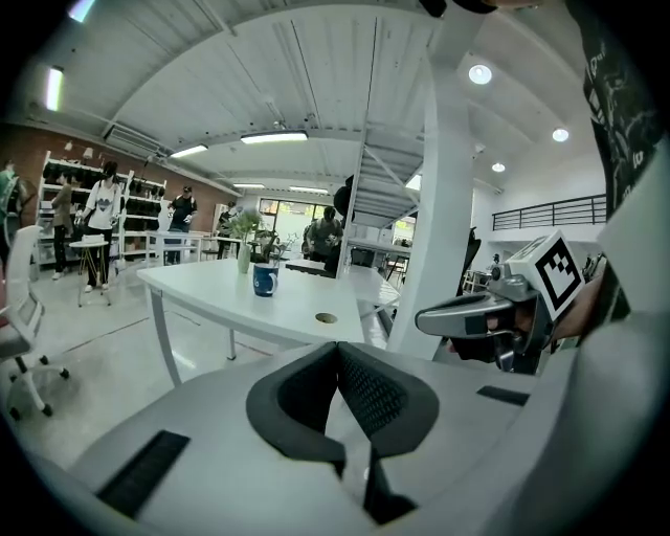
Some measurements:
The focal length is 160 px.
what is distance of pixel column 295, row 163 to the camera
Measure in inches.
I'd estimate 157.2 in.

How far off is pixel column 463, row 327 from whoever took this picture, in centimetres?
It's roughly 12.7 cm from the lens.

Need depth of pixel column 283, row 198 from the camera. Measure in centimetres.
Maybe 504.5 cm.

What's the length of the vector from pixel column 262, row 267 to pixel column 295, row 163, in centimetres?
approx 469.4 cm

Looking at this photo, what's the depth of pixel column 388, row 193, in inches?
Roughly 50.3 in from the viewpoint.

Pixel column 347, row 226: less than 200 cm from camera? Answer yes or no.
yes

